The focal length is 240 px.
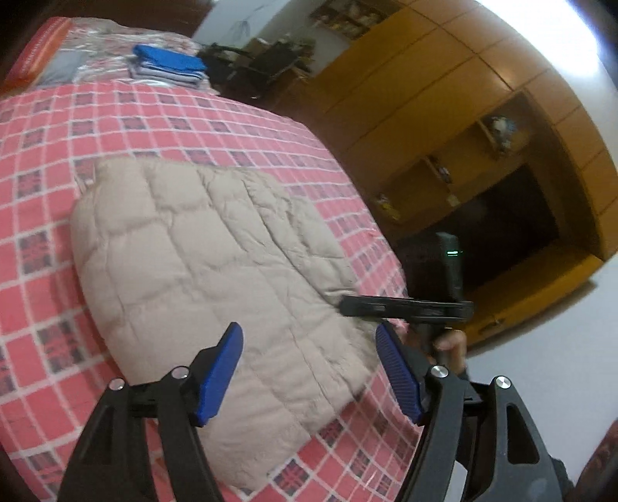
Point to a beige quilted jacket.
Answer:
[216, 278]

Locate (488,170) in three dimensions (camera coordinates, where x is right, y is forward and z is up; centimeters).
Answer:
(154.0, 152.0, 77.2)

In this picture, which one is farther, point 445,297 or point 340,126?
point 340,126

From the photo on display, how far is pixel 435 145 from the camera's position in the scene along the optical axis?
5.089 feet

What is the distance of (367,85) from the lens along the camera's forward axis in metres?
1.645

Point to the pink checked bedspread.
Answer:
(50,155)

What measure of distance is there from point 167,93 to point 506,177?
277.4 centimetres

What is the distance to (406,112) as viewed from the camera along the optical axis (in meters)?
1.573

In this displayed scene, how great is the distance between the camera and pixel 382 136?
5.815ft

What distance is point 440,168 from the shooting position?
5.382ft

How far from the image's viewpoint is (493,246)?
6.906 feet

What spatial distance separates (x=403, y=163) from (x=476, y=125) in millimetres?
803

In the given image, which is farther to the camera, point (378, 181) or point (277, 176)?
point (378, 181)

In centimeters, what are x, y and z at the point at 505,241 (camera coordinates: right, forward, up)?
(220.4, 200.4, 20.0)

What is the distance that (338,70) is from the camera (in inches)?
67.49

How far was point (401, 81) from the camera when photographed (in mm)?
1477

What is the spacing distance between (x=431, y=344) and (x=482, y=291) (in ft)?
7.869

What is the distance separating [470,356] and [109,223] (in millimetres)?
2183

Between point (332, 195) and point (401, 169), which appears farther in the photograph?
point (401, 169)
